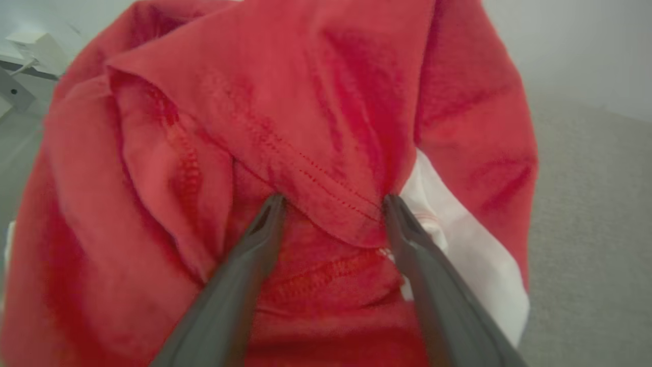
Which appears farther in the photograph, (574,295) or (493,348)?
(574,295)

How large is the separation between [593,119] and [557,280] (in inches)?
6.51

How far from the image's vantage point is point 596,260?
0.122 m

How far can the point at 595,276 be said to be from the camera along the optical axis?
118 mm

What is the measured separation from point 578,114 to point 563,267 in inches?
5.90

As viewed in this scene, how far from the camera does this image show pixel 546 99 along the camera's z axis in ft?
0.651

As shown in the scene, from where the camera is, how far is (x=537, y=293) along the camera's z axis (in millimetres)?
112

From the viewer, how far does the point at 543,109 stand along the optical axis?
188 millimetres

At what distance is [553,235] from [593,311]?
0.039 m

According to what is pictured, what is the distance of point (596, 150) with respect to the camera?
0.548 feet

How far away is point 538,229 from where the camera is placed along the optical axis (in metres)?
0.129

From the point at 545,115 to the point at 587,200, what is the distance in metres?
0.079

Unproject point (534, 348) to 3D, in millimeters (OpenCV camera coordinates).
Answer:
(90, 68, 101)

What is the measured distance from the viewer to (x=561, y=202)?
5.45 inches

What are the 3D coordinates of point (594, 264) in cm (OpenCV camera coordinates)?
(14.0, 3.8, 12.1)

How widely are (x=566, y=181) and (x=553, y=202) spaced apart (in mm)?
24

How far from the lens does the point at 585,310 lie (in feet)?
0.359

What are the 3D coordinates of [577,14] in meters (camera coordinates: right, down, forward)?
(0.300, -0.214, 0.271)

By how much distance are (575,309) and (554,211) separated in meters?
0.052
